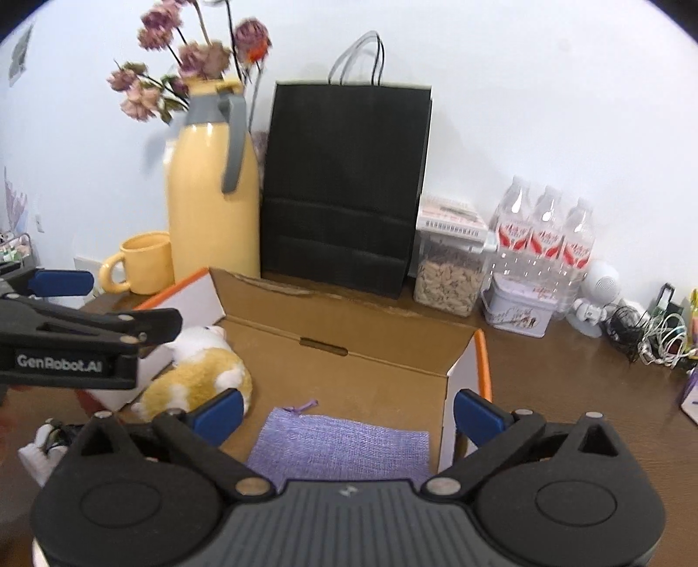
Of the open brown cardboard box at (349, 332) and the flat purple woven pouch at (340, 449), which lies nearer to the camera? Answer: flat purple woven pouch
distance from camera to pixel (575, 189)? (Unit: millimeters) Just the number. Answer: 447
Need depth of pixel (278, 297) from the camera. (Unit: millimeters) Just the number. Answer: 369
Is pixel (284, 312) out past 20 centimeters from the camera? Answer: Yes
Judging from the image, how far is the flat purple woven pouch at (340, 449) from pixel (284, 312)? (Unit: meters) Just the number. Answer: 0.183
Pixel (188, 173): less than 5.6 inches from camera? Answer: No
